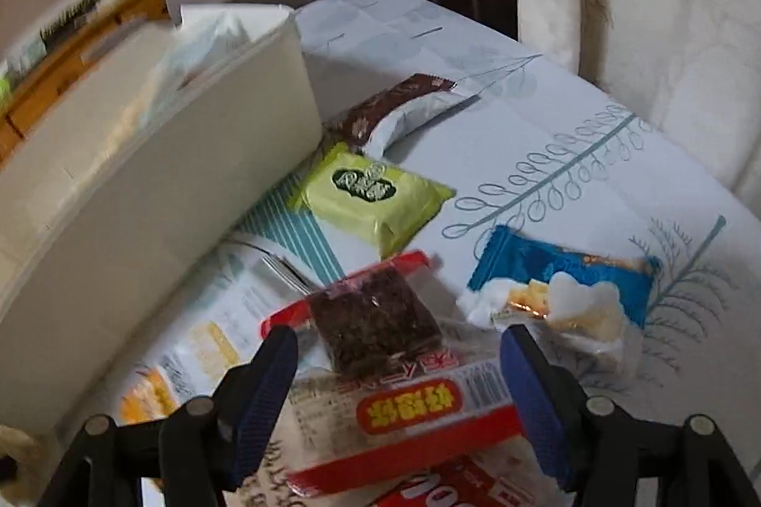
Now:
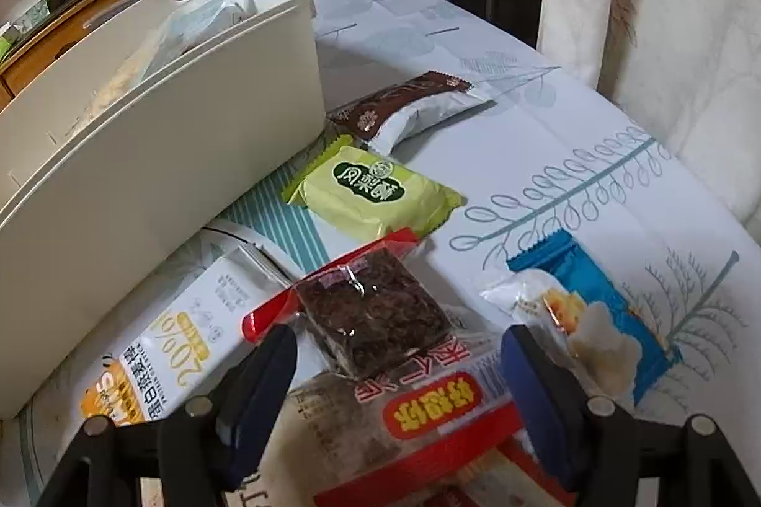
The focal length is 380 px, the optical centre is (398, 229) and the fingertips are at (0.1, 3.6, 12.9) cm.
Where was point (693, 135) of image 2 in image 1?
[671, 106]
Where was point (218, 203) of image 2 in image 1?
[230, 217]
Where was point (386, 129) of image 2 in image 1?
[377, 133]
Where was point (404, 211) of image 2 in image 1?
[397, 207]
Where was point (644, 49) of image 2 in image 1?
[620, 29]
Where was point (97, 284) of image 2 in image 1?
[123, 303]
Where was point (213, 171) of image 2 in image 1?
[224, 189]
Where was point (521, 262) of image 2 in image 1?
[508, 246]
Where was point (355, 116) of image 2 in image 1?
[349, 124]
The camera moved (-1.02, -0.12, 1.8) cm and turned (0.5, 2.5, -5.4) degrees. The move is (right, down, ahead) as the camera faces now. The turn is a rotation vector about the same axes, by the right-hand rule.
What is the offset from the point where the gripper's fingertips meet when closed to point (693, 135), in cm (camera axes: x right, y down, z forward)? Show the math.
Match in image 1: (671, 106)
Lens distortion: too large to triangulate
Depth by eye ≈ 17.0 cm
Right of the camera ≈ 17.5 cm
Down from the camera ≈ -5.6 cm
Offset = (right, down, depth) - fingertips = (17.5, -5.6, 17.0) - (0.1, 3.6, 12.9) = (17.4, -9.2, 4.1) cm
Would closing now pinch that exact spot? no
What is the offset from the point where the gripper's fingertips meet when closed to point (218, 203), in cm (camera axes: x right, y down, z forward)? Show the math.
Match in image 1: (230, 217)
Lens distortion: too large to triangulate
Depth by eye ≈ 17.9 cm
Right of the camera ≈ -9.3 cm
Down from the camera ≈ -1.3 cm
Offset = (right, down, depth) - fingertips = (-9.3, -1.3, 17.9) - (0.1, 3.6, 12.9) = (-9.4, -4.9, 5.0) cm
Would closing now pinch that exact spot? no
